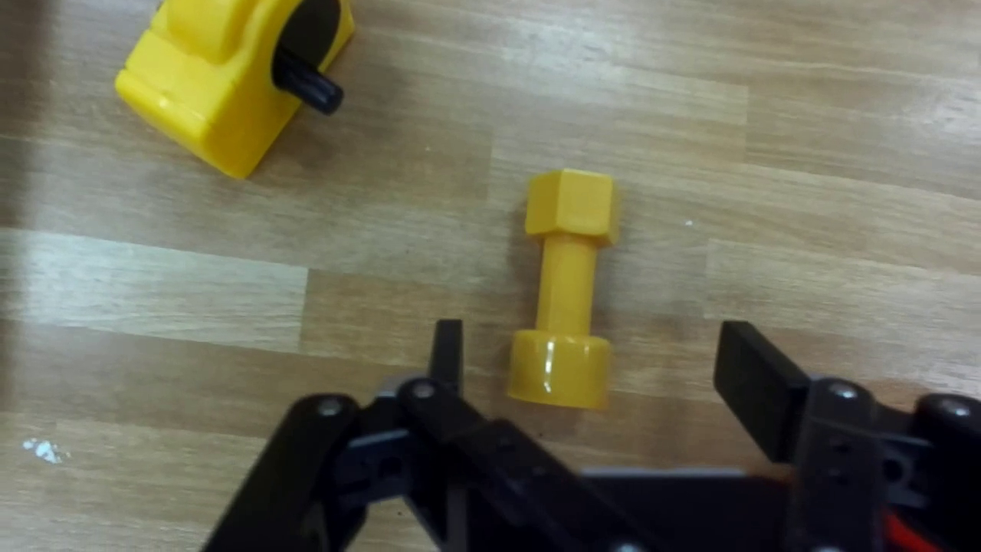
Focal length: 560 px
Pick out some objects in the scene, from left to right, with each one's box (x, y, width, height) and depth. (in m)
- yellow plastic toy: [116, 0, 238, 178]; 0.137 m
- yellow plastic toy: [508, 169, 111, 240]; 0.159 m

